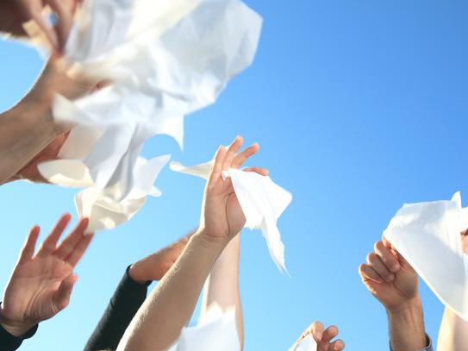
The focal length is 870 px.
<question>Range to pixel (x=101, y=8), in meters?</question>
<answer>1.087</answer>
<question>distance from camera to the white tissue near (x=444, y=247), in meters?</question>
<answer>1.493</answer>
<question>Estimate depth: pixel (x=102, y=169). In meters, please.</question>
<answer>1.167</answer>
<question>How long would a straight line from the white tissue near (x=444, y=247) to pixel (x=101, y=8) be, in meters?</question>
<answer>0.720</answer>
<question>What's the range from the camera to pixel (x=13, y=3), in meters?</question>
<answer>1.061</answer>
<question>What's the spatial distance between pixel (x=13, y=3) and pixel (x=127, y=42), in meters?</question>
<answer>0.143</answer>
